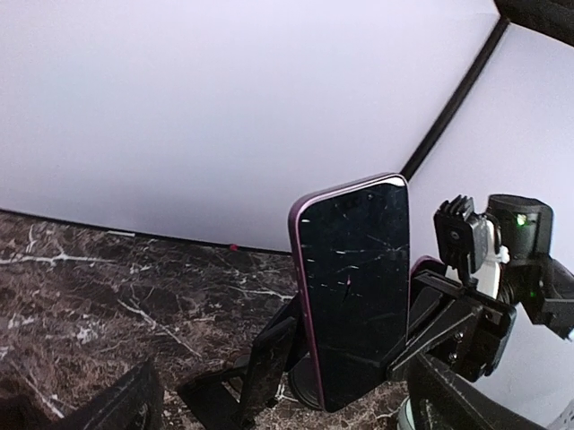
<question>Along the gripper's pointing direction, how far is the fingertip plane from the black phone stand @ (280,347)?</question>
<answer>That'd be 16.6 cm.</answer>
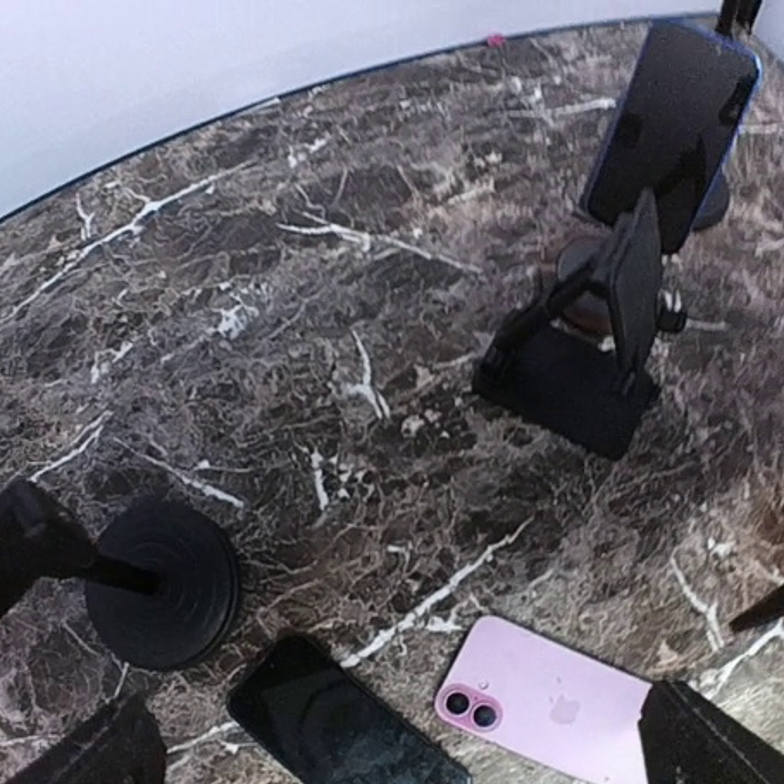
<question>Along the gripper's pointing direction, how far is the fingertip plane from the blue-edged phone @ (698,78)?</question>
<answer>That'd be 26.3 cm.</answer>
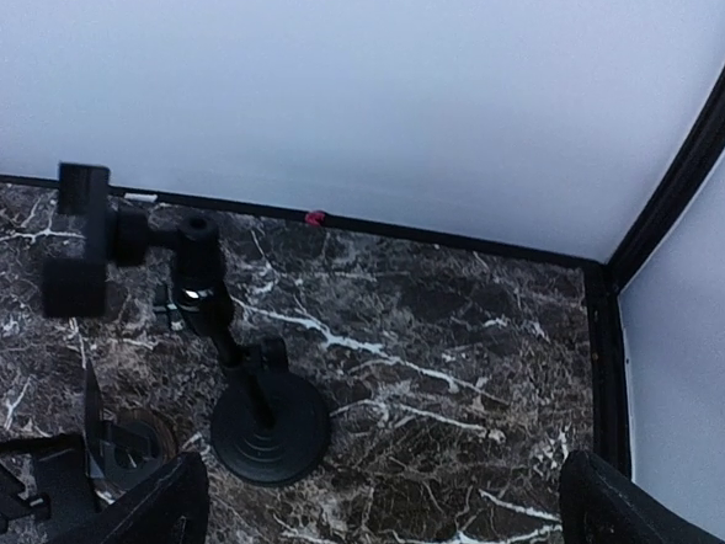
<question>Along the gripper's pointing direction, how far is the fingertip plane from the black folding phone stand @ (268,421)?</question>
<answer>That'd be 18.2 cm.</answer>
